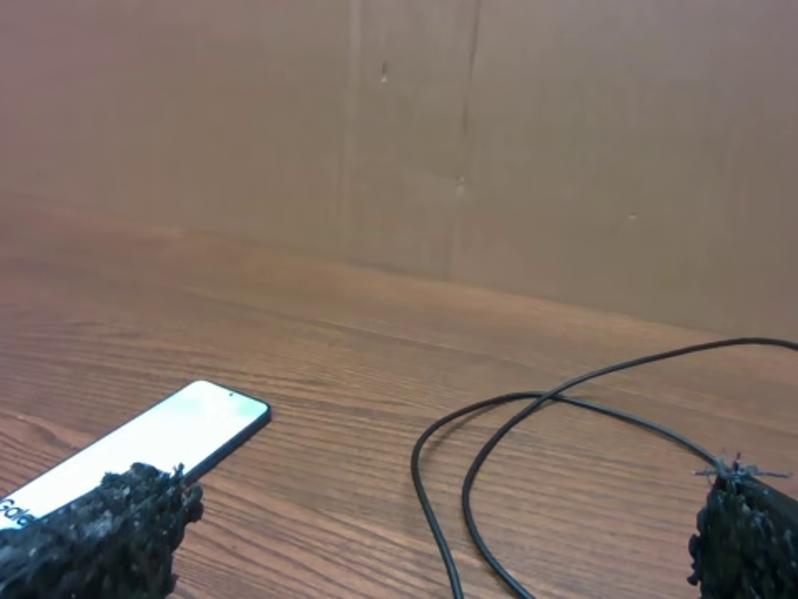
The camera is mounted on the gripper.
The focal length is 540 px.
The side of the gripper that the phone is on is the left.
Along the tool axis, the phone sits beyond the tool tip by twenty-three centimetres.
